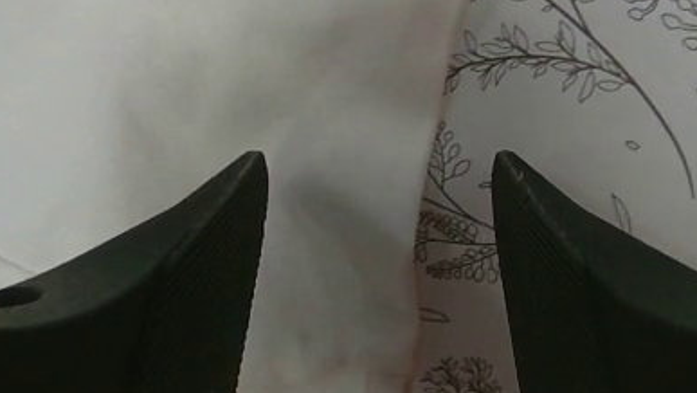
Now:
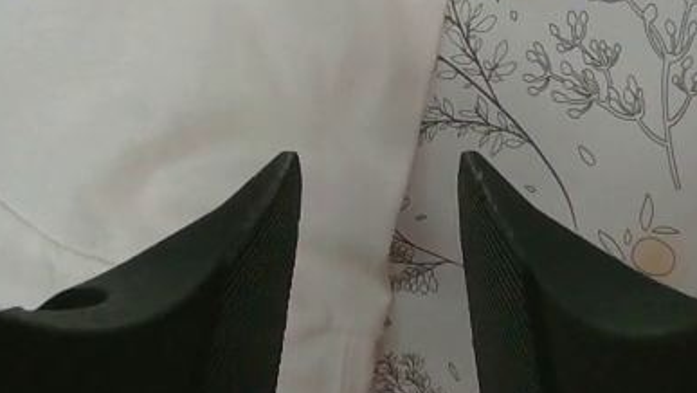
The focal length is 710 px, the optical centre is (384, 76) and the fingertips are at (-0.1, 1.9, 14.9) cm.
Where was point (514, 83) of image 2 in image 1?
[610, 4]
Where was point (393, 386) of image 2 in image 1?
out of view
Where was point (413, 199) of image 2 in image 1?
[474, 160]
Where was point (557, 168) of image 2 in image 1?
[668, 117]
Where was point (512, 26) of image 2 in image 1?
out of view
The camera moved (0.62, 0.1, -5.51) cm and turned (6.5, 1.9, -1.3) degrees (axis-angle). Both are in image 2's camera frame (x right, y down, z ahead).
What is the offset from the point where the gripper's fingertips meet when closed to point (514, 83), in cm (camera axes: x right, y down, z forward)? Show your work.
Match in image 1: (610, 4)
Lens distortion: small
With the camera's turn undone = (610, 4) rotated by (-6.5, -1.9, 1.3) degrees = (584, 90)
Shift in x = 584 − 514 = 70 px
Pixels from centre = 584 − 384 = 200 px
Depth = (focal length × move right − pixels from centre × move ahead) ÷ shift = (710 × 0.62 − 200 × (-5.51)) ÷ 70 = (440.2 − (-1102)) ÷ 70 = 1542.2 ÷ 70 = 22.0 cm
Right of the camera = (x − centre x) × depth ÷ focal length = (514 − 384) × 22.0 ÷ 710 = 4.0 cm
Down from the camera = (y − centre y) × depth ÷ focal length = (83 − 76) × 22.0 ÷ 710 = 0.2 cm
Offset = (right, down, depth) − fingertips = (4.0, 0.2, 22.0) − (-0.1, 1.9, 14.9) = (4.1, -1.7, 7.1) cm
Between the fingers? no
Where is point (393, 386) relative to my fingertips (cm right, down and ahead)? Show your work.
Match in image 1: out of view, so can't triangulate
Depth ≈ 20.9 cm
Right of the camera = (x − centre x) × depth ÷ focal length = (393 − 384) × 20.9 ÷ 710 = 0.3 cm
Down from the camera = (y − centre y) × depth ÷ focal length = (386 − 76) × 20.9 ÷ 710 = 9.1 cm
Offset = (right, down, depth) − fingertips = (0.3, 9.1, 20.9) − (-0.1, 1.9, 14.9) = (0.4, 7.2, 6.0) cm
Between the fingers? no
